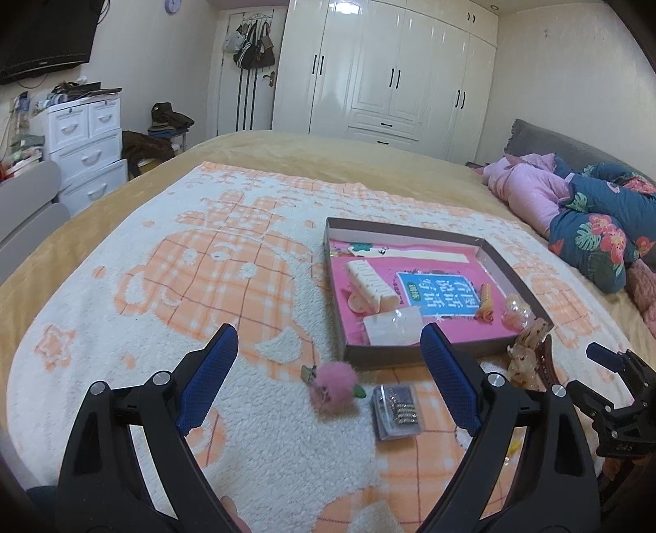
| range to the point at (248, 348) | 0.21 meters |
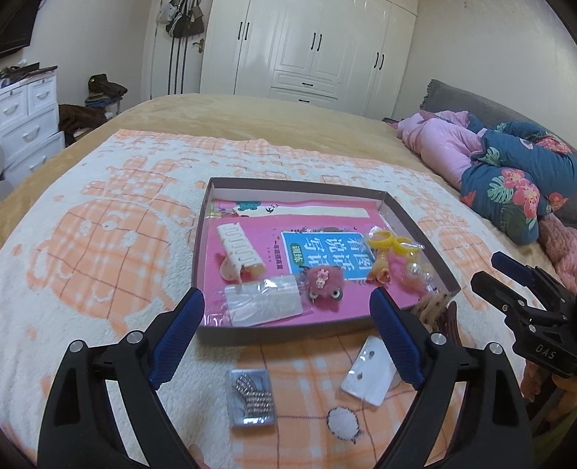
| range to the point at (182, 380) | 0.14 meters |
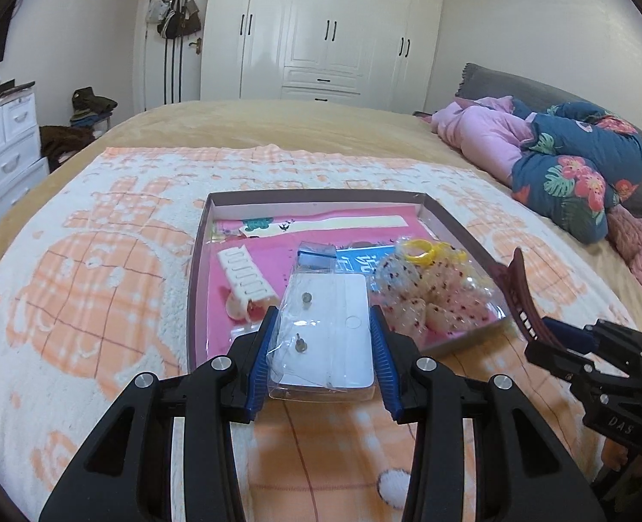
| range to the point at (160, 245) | 0.25 meters |
